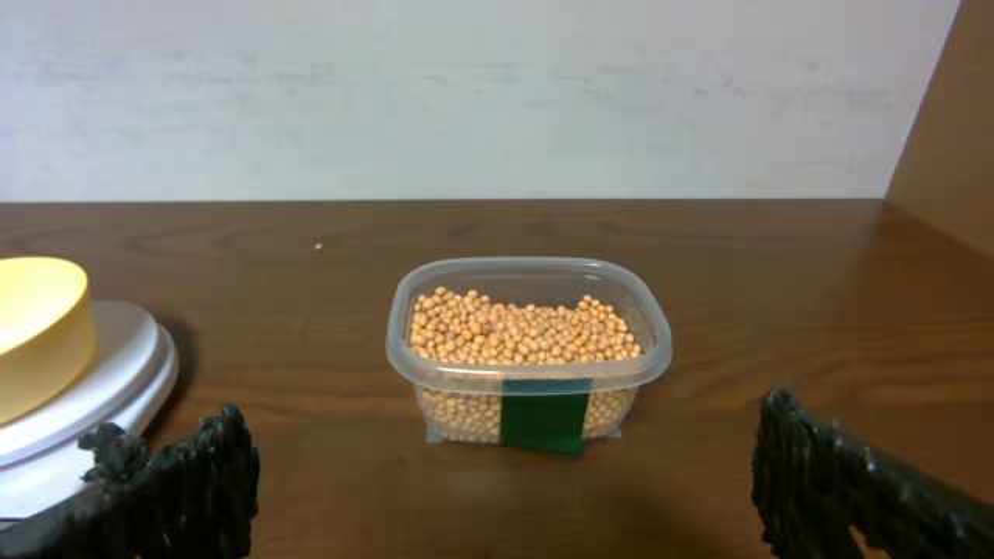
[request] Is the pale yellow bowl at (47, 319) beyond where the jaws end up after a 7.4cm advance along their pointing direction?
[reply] yep
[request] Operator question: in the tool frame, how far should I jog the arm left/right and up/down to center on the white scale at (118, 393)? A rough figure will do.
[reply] left: 21cm, down: 11cm
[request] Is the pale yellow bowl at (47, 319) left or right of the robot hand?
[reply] left
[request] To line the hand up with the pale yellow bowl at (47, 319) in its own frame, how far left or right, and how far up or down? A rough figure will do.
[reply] left: 24cm, down: 6cm
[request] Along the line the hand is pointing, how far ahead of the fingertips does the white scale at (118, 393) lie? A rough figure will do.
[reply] 16cm
